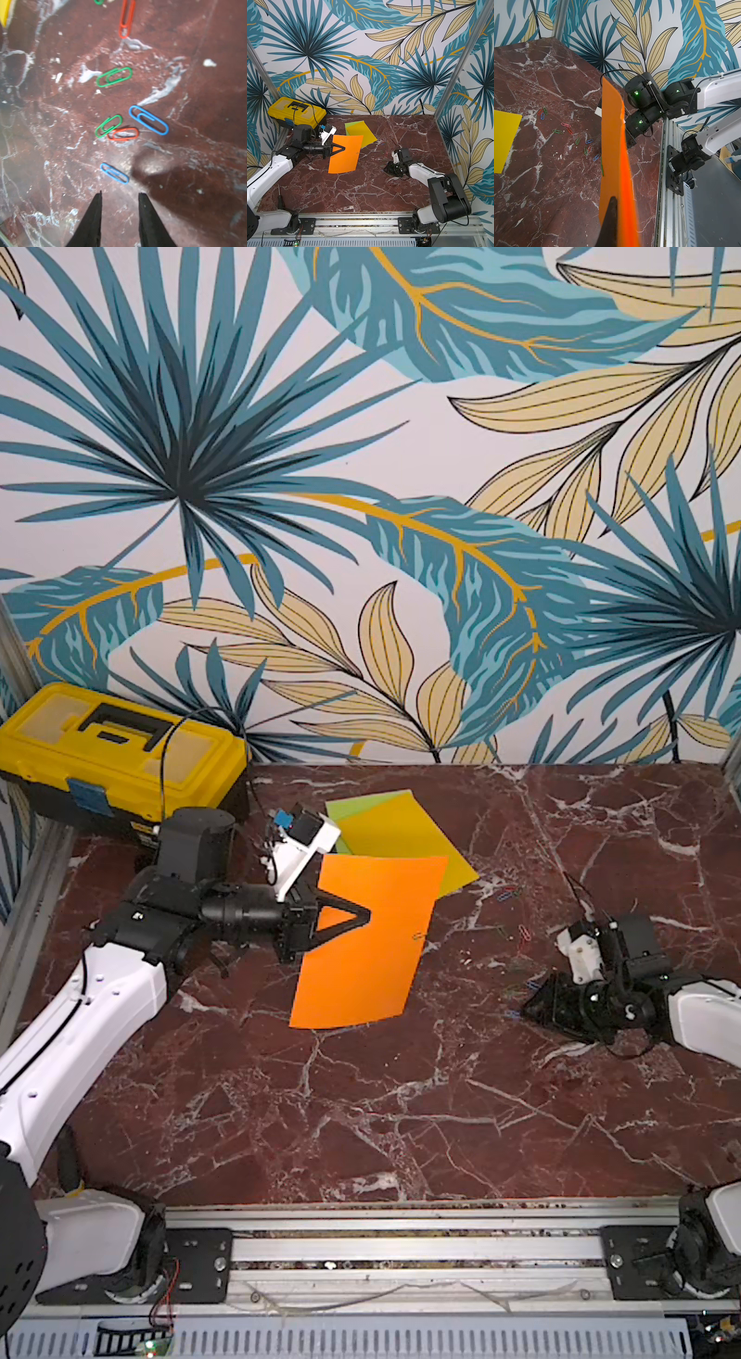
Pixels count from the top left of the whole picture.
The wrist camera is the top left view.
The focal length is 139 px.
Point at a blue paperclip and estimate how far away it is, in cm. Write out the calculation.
Pixel: (114, 173)
Opposite edges: (100, 164), (128, 183)
Apparent size = √((128 - 100)² + (183 - 164)²) = 34 px
Real size ≈ 2.9 cm
Distance from the camera = focal length × real size / apparent size = 139 × 2.9 / 34 = 11.9 cm
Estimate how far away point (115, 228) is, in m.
0.13
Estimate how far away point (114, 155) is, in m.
0.11
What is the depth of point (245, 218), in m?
0.07
